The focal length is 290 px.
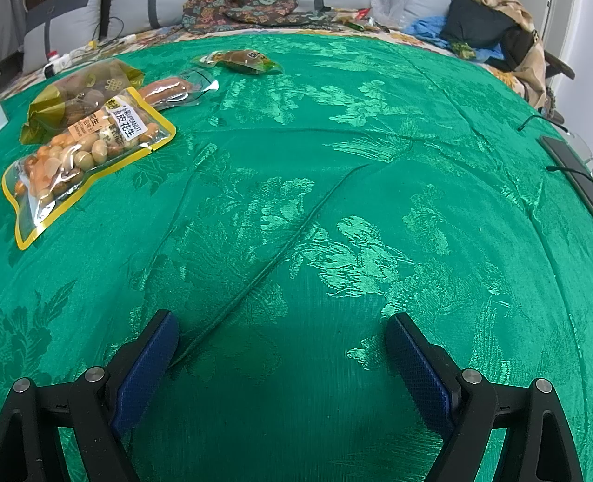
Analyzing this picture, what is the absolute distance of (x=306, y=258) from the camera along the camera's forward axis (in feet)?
0.45

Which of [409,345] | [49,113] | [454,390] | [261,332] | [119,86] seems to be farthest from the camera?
[119,86]

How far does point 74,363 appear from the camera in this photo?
3.79 inches

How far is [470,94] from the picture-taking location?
0.30 metres

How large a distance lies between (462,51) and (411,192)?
3.101ft

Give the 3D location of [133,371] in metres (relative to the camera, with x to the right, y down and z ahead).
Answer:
(-0.048, 0.039, 0.069)

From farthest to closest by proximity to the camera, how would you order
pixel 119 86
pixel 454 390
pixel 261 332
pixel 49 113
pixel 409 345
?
pixel 119 86 > pixel 49 113 > pixel 261 332 > pixel 409 345 > pixel 454 390

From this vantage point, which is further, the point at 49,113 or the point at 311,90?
the point at 311,90

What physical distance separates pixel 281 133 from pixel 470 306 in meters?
0.17

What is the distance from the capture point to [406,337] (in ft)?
0.31

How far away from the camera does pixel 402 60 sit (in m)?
0.35

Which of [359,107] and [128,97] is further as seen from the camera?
[359,107]

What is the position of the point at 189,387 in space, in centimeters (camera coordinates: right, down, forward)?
(-4.2, 5.9, 9.9)

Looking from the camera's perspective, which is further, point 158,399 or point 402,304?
point 402,304

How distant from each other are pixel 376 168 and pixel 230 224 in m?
0.10

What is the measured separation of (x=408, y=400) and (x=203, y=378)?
0.08 m

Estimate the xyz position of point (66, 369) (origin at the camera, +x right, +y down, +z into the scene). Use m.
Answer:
(-0.109, 0.062, 0.093)

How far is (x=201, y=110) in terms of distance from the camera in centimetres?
22.6

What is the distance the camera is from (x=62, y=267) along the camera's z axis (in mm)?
126

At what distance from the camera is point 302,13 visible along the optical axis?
737 millimetres

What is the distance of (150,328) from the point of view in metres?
0.09

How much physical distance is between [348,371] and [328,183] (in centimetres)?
10.8

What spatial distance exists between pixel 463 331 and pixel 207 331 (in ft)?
0.39
